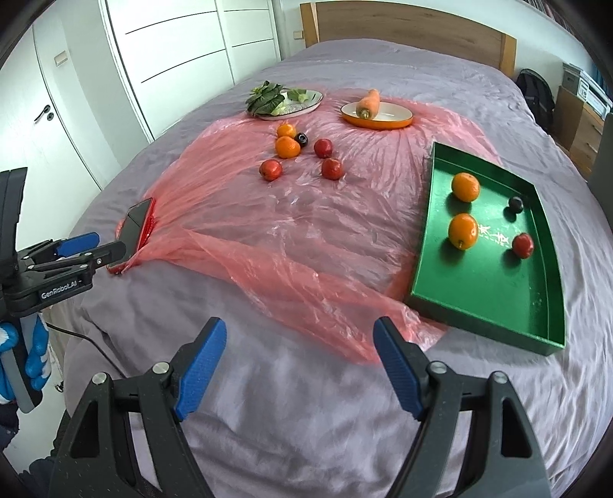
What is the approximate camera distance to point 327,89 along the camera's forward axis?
22.17 inches

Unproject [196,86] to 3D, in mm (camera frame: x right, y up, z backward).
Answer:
(-563, 938, -954)

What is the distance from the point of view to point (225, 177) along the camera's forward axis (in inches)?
14.39

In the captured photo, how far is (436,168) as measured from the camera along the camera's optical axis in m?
0.321

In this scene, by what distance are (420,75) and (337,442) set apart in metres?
1.219

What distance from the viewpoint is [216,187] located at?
35.5 centimetres

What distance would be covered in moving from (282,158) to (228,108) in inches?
15.67

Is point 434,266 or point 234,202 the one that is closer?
point 434,266

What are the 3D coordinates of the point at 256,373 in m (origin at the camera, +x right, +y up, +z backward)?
(-0.038, -0.105, -0.192)

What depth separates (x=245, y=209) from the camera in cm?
31.5

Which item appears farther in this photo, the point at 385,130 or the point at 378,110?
the point at 378,110

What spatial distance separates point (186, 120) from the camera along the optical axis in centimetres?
62.2

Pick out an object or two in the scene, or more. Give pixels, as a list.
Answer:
- green tray (425, 245)

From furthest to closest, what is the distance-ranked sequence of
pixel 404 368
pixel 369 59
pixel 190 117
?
pixel 369 59
pixel 190 117
pixel 404 368

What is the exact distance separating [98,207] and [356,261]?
0.619 metres

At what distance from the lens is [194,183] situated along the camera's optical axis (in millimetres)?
374

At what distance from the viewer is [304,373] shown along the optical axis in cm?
18.8

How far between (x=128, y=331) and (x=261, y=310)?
191 mm
